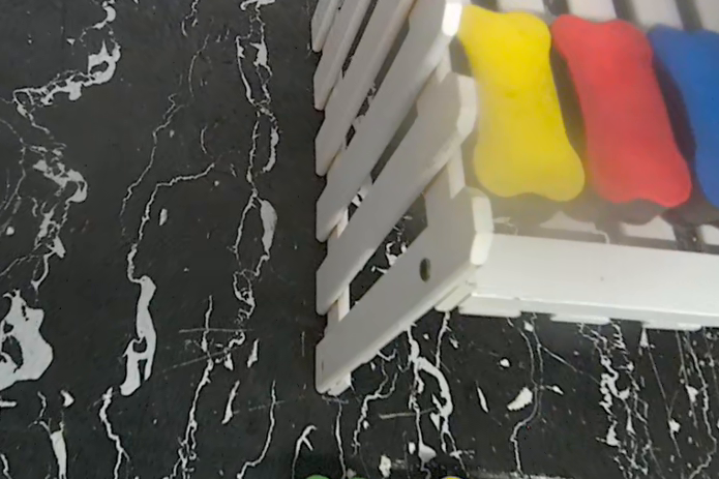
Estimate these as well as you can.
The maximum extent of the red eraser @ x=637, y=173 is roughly 7 cm.
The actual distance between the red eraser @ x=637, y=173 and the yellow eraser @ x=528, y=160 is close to 4 cm.
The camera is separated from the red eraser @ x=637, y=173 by 22 cm.
